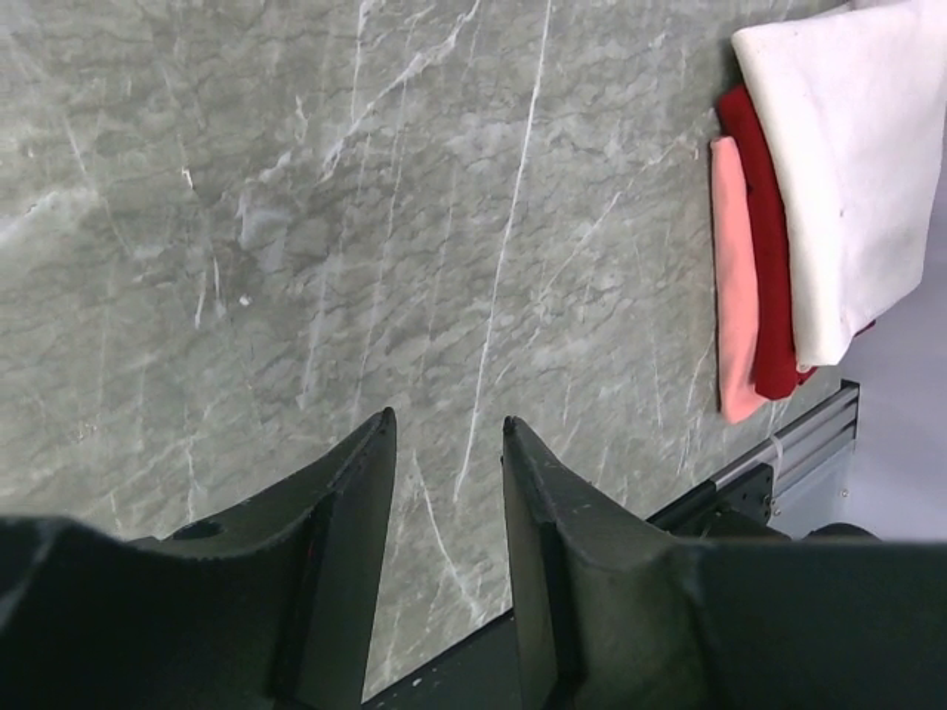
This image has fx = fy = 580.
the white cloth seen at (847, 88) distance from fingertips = 433 mm
